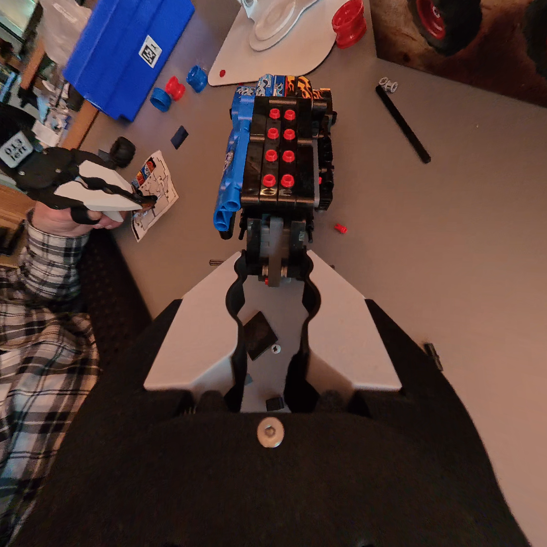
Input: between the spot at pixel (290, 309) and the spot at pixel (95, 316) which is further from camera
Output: spot at pixel (95, 316)
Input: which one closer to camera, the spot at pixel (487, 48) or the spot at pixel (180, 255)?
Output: spot at pixel (487, 48)
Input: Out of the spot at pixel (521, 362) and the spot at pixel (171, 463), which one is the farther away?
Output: spot at pixel (521, 362)
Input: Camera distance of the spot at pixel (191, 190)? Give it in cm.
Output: 32.8
